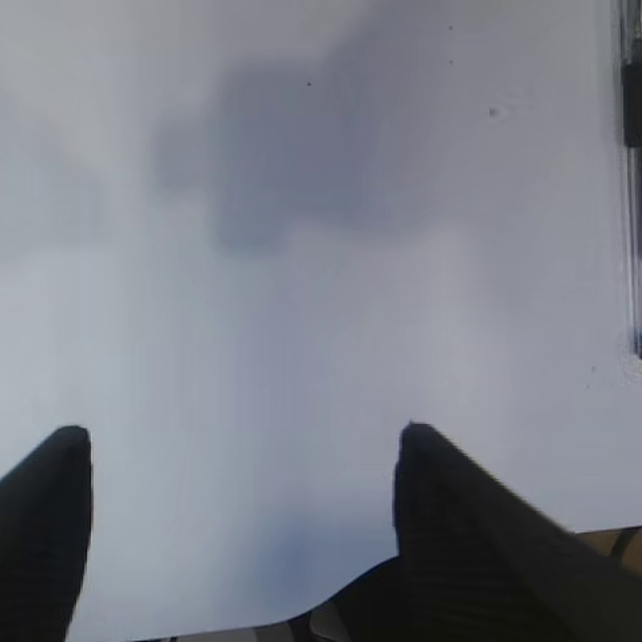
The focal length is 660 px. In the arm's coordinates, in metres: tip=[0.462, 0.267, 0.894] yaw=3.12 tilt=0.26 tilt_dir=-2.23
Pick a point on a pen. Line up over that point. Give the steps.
Pen: pixel (641, 36)
Going straight down, the gripper lands at: (189, 332)
Gap right in the picture ≈ 0.163 m
Gap up in the picture ≈ 0.106 m
Picture right, in the arm's axes = (cos(yaw), sin(yaw)) = (cos(3.12), sin(3.12)) = (-1.000, 0.022)
Picture up, in the arm's axes = (-sin(yaw), cos(yaw)) = (-0.022, -1.000)
Move = gap right · picture right + gap up · picture up = 0.163 · (-1.000, 0.022) + 0.106 · (-0.022, -1.000) = (-0.165, -0.102) m
Goal = tip + move = (0.462, 0.267) + (-0.165, -0.102) = (0.297, 0.165) m
Length of the move = √((-0.165)² + (-0.102)²) = 0.194 m
Lined up before the move (within 0.02 m)? 0.194 ≥ 0.02, so no
